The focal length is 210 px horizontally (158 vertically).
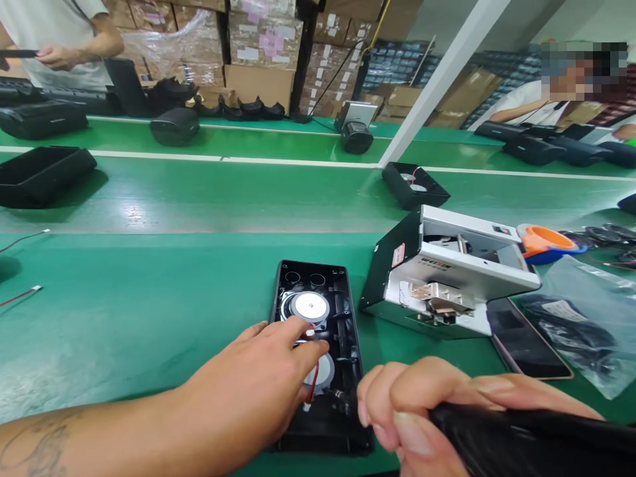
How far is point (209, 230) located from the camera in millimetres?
372

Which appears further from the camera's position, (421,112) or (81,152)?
(421,112)

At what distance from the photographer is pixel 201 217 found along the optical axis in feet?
1.34

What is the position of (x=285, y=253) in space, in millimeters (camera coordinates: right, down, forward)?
(-60, 37, 375)

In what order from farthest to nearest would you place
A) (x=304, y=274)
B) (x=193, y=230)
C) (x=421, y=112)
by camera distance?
1. (x=421, y=112)
2. (x=193, y=230)
3. (x=304, y=274)

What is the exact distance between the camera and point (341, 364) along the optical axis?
0.817 ft

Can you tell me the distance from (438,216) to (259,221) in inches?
12.09

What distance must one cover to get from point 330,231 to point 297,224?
0.07 m

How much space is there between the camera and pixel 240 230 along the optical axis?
0.39 metres

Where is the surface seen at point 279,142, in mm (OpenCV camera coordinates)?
(-199, -664, 1064)

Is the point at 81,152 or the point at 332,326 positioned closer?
the point at 332,326

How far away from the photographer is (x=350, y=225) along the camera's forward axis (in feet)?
1.58

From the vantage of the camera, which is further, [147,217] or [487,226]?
[147,217]

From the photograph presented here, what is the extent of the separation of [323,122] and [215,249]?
3.913 feet

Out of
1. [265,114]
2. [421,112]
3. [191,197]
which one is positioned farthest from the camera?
[265,114]

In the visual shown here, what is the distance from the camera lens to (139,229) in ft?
1.12

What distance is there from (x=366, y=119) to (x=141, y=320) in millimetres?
1192

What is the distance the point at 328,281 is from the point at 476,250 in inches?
8.41

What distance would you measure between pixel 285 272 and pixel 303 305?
0.211 feet

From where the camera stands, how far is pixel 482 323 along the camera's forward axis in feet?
0.92

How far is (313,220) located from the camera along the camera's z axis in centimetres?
47.4

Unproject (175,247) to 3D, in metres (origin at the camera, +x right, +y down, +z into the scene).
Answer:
(-0.241, 0.020, 0.317)

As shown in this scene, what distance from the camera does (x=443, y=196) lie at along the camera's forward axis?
1.850 ft
